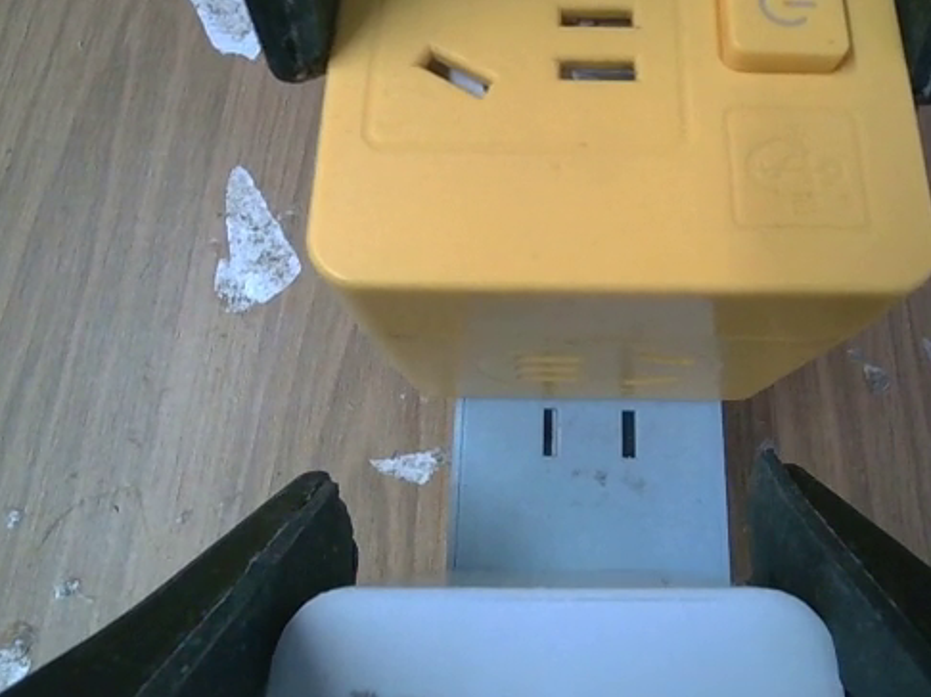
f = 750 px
From the camera's view, the switch button at (780, 8) is on which side of the grey power strip at (596, 491): left or right?
Answer: right
From the camera's view, would pushing the switch button at (780, 8) on its left side make it slide toward the grey power strip at (596, 491)?
Answer: no
With +z pointing forward from the camera, does the grey power strip at (596, 491) have the greater z coordinate compared with the switch button at (780, 8)?
Answer: yes
